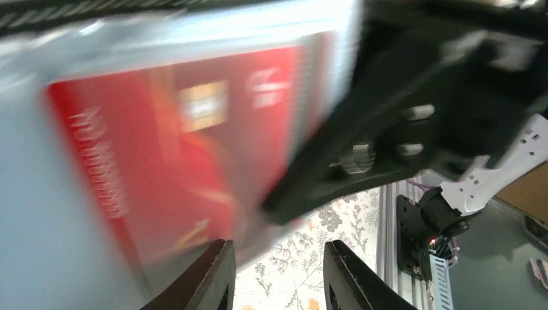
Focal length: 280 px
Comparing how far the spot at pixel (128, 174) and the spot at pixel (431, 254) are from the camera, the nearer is the spot at pixel (128, 174).
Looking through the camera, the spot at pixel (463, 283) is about 0.570 metres away.
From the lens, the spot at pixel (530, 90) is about 0.092 metres away.
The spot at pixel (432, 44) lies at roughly 0.084 metres from the camera.
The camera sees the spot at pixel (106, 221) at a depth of 0.065 metres.
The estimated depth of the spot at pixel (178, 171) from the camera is 0.070 metres.
